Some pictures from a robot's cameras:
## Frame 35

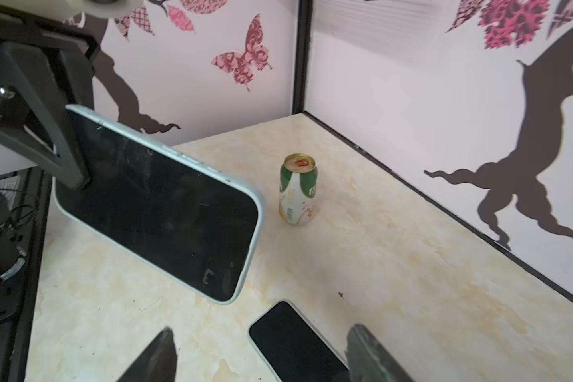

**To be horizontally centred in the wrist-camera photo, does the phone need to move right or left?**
right

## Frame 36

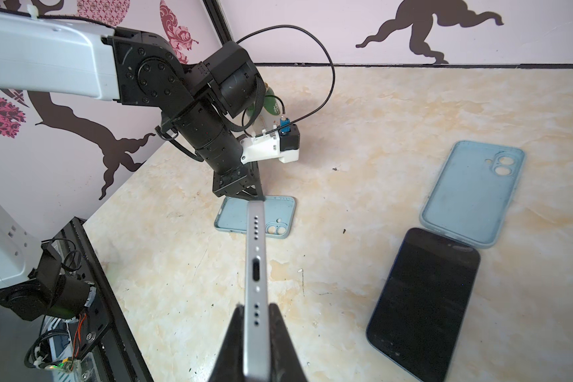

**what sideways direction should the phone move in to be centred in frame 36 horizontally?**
left

